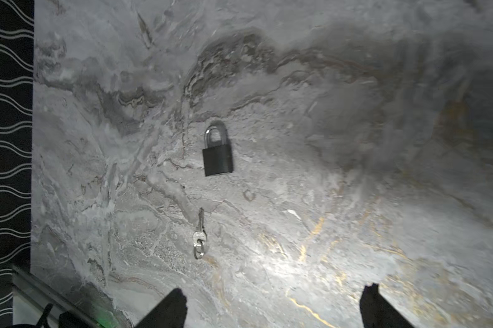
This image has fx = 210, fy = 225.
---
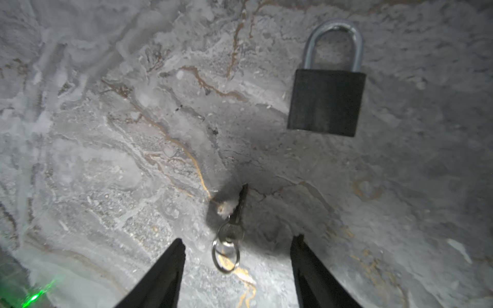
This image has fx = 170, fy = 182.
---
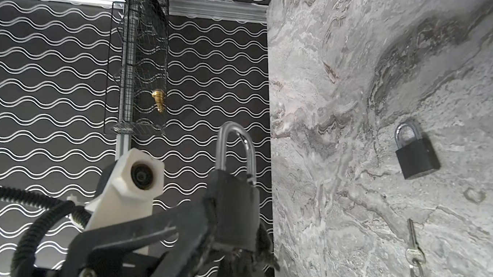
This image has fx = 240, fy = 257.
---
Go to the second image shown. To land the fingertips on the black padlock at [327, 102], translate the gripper 1.7 inches to the right, 2.7 inches up and 0.8 inches forward.
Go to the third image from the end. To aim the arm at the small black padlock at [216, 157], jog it 2.2 inches to the left and 0.4 inches up.
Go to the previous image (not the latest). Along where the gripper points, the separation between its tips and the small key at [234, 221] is 0.7 inches.
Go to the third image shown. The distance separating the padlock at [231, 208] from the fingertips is 0.9 inches.
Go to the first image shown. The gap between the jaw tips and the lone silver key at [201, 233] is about 6.7 inches.
